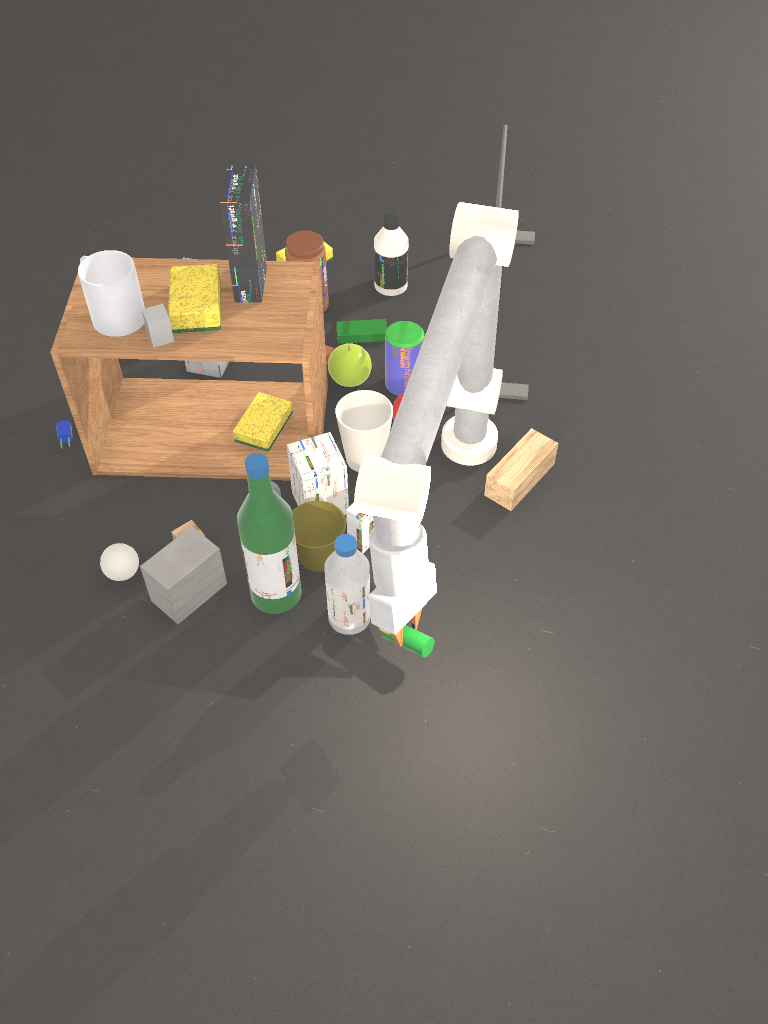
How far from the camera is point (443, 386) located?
124.9cm

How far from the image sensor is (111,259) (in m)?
1.488

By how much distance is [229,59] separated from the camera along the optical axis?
2.515 metres

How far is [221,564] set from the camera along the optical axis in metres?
1.521

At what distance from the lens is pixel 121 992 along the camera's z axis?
120.9 centimetres

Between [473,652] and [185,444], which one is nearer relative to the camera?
[473,652]

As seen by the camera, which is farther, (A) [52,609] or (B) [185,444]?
(B) [185,444]

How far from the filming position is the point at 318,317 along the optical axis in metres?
1.611

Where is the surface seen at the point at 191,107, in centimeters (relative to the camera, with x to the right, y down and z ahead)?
(-44.4, -93.3, 238.3)

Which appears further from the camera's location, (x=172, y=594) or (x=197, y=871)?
(x=172, y=594)

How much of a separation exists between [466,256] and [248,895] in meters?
0.842

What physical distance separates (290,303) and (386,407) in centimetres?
23.0

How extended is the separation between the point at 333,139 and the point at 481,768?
1.510 metres

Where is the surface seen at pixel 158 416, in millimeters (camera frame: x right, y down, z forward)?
(-386, -163, 1767)

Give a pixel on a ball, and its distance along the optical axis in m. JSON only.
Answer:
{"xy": [119, 562], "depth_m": 1.528}

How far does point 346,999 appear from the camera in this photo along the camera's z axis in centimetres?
120.4

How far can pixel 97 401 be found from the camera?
5.514 feet

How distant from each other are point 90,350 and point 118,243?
67.2 centimetres

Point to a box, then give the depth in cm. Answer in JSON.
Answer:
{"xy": [318, 471], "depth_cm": 154.8}
